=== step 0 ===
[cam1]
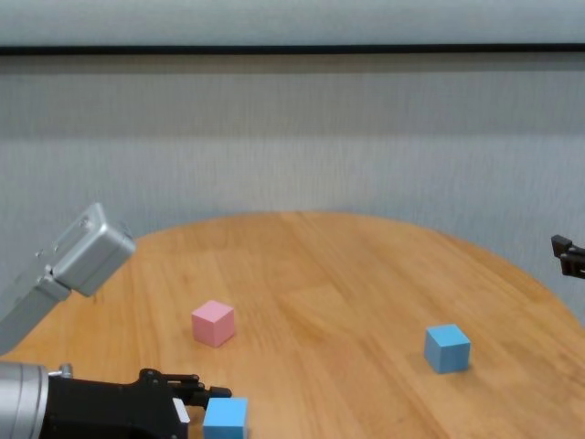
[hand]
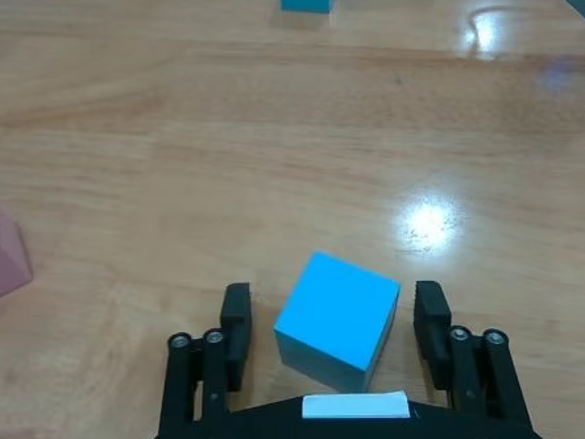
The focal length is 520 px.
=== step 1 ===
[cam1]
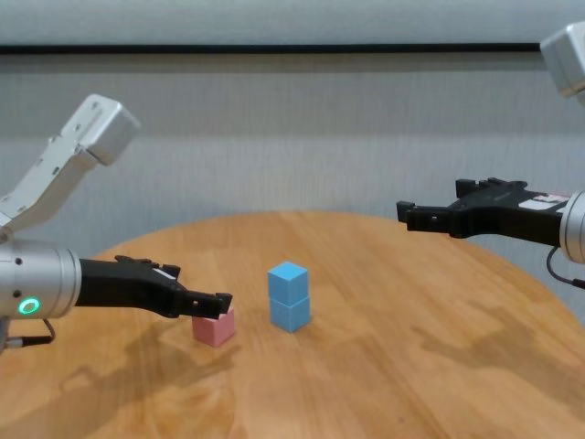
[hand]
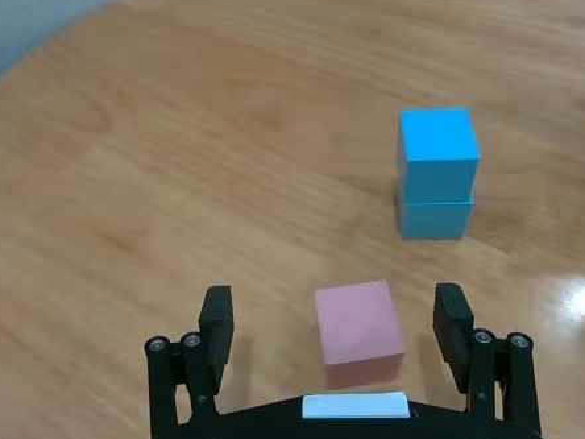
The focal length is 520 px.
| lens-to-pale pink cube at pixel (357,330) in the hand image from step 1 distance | 19.5 centimeters |
